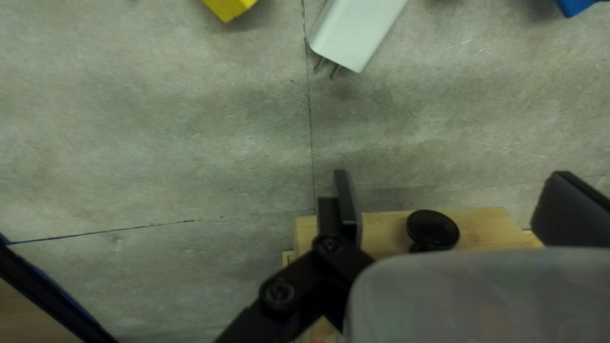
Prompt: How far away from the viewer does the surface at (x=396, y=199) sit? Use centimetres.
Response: 35

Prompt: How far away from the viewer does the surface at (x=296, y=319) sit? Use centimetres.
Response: 10

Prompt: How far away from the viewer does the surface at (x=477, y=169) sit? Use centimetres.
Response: 33

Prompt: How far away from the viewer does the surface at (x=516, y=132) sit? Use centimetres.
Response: 31

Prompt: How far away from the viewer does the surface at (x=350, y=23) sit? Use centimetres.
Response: 20

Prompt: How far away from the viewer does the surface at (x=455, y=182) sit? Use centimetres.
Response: 34

